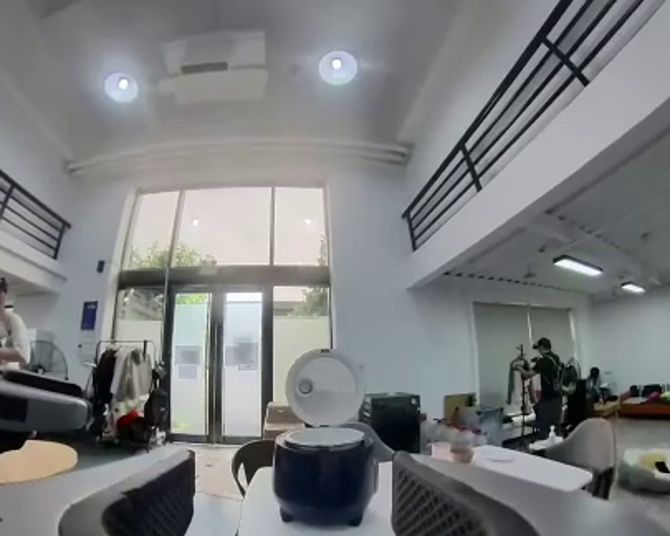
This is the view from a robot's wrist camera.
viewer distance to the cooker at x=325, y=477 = 46.1 cm
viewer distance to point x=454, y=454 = 89.2 cm
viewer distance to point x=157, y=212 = 443.1 cm
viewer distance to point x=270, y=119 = 451.1 cm
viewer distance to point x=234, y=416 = 331.2 cm
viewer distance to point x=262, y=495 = 55.9 cm
